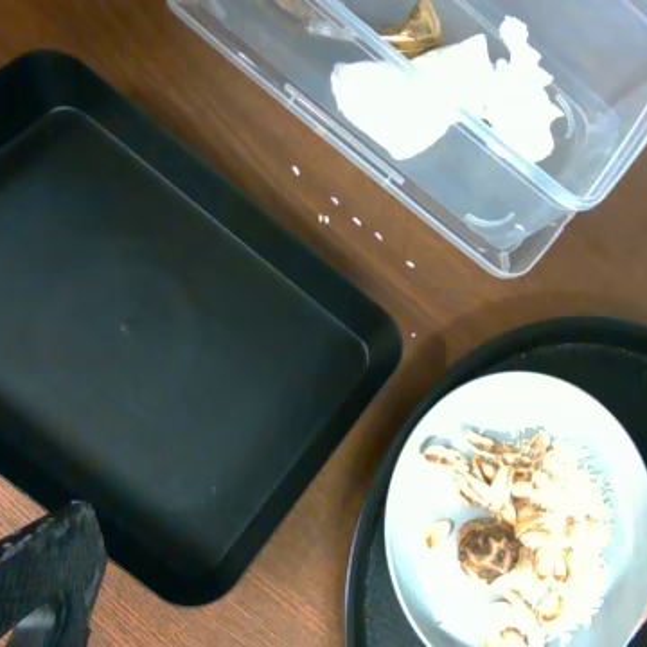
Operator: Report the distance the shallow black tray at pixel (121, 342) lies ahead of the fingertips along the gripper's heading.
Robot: Still 22.2 centimeters.
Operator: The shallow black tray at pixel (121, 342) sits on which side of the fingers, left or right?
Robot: Left, as far as I can tell.
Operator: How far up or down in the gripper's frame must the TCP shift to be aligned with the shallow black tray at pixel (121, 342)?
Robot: You'd move 8.3 centimeters down.
